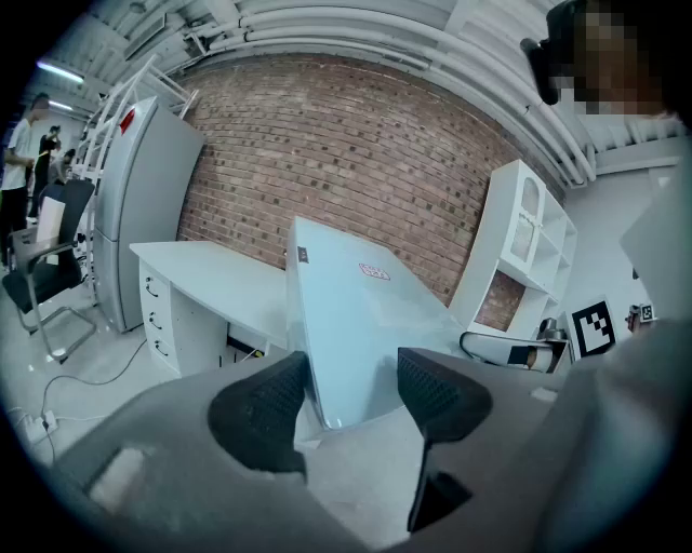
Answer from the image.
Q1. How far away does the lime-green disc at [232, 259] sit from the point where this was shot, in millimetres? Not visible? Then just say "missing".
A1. missing

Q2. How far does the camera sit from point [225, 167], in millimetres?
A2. roughly 883 mm

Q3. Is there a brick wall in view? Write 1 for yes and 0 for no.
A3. 1

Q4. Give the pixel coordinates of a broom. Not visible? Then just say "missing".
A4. missing

